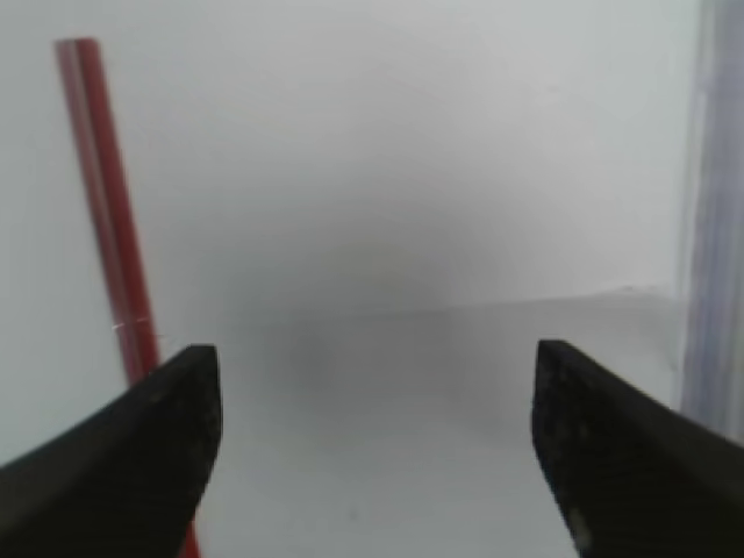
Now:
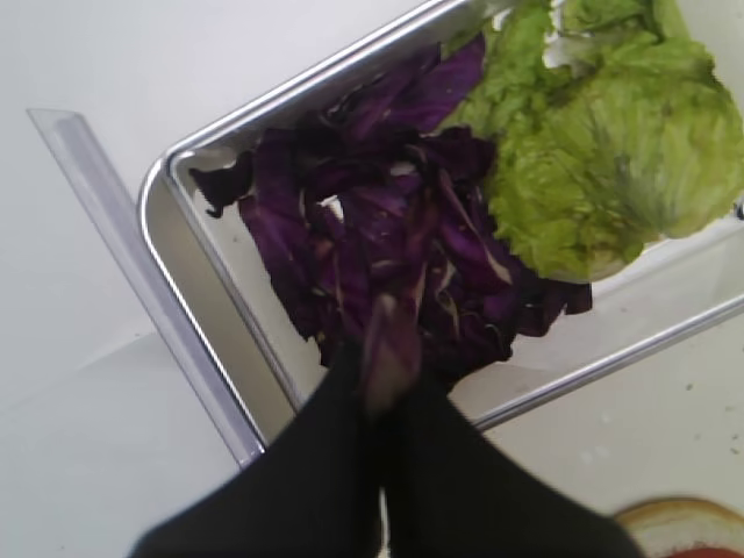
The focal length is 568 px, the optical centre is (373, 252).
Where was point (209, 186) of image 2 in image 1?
out of view
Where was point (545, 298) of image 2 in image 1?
out of view
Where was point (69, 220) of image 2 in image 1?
[655, 63]
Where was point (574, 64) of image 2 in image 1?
out of view
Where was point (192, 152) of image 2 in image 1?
out of view
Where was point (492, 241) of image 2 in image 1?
out of view
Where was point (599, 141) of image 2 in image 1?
out of view
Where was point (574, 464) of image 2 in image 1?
out of view
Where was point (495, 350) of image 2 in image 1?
out of view
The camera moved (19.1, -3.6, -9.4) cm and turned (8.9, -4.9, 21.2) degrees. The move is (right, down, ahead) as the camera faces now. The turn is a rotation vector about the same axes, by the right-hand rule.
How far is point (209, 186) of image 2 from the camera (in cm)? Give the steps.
In image 1: out of view, so can't triangulate
Depth by eye ≈ 20.0 cm
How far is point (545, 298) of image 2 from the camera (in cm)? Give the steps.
In image 1: out of view, so can't triangulate
Depth by eye ≈ 22.1 cm
